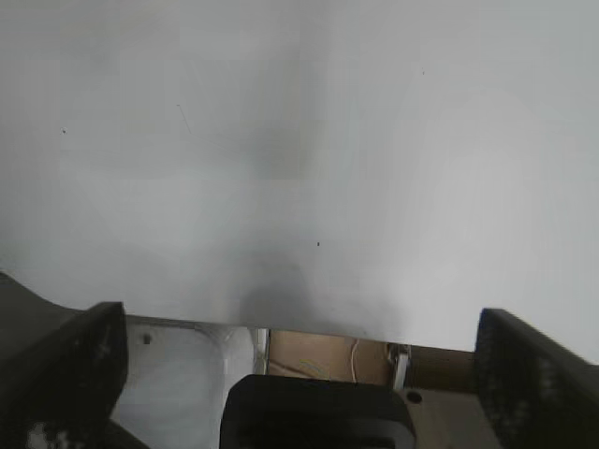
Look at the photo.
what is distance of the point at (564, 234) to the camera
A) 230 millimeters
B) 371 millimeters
A
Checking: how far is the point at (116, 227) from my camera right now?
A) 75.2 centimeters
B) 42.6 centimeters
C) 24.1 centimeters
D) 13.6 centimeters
C
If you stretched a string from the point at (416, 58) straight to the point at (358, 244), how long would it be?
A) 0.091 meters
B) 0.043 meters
A
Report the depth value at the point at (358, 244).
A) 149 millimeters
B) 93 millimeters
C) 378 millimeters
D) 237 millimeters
D
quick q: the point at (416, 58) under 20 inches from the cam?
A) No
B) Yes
B
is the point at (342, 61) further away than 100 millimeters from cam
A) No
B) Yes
B
